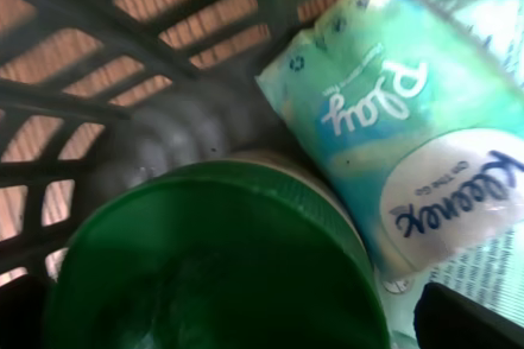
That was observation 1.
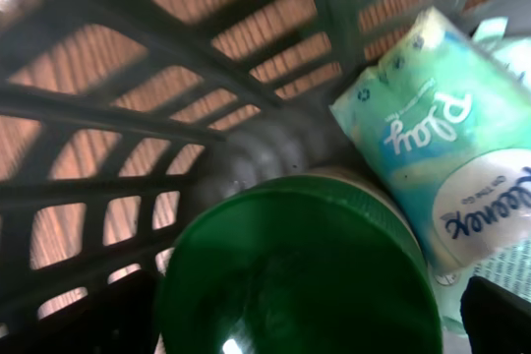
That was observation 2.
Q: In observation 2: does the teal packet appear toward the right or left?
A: right
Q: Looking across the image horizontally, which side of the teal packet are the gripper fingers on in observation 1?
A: left
